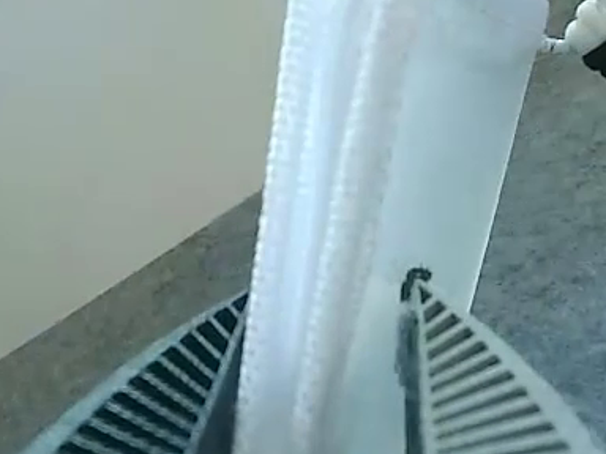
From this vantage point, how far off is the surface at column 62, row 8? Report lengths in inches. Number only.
16.3
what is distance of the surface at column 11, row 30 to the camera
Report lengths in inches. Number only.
16.3
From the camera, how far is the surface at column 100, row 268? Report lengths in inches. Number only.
19.9
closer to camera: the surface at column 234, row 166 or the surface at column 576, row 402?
surface at column 576, row 402
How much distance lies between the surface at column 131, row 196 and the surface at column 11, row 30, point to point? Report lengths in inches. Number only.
5.1
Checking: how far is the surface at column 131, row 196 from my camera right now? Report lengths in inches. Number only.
19.1
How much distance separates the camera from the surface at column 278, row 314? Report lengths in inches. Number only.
4.4
